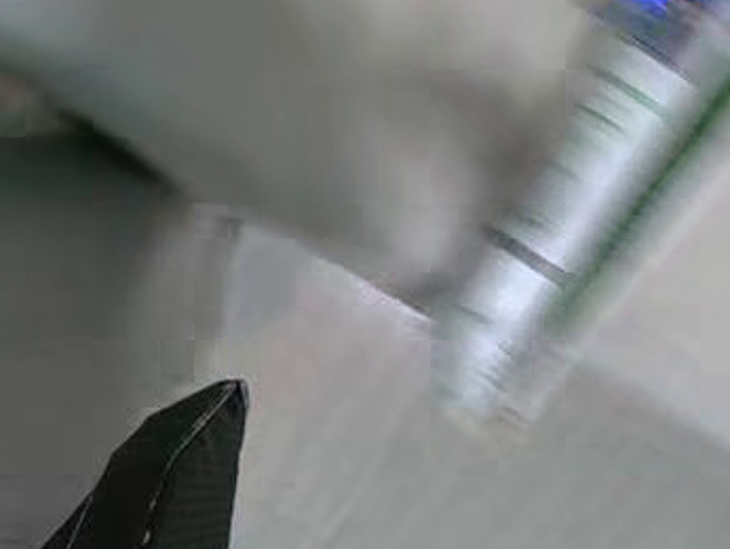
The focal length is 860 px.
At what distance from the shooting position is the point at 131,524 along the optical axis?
0.258 feet

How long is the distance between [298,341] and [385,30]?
17.60 inches

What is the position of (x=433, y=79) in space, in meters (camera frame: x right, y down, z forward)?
(0.015, -0.042, 0.183)

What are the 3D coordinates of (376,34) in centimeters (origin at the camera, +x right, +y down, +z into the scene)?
(0.3, -5.0, 18.1)

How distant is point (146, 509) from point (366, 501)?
580mm

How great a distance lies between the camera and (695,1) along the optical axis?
15.2cm

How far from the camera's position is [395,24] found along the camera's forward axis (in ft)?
0.590

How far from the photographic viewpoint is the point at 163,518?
0.081 m

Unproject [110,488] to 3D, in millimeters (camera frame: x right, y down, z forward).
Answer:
(-24, 20, 82)

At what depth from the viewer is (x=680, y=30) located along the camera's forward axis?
154 millimetres

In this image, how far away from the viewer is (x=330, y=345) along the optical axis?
2.014 feet

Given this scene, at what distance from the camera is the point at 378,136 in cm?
18.8

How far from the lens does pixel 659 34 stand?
154mm

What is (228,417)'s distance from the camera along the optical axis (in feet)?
0.340
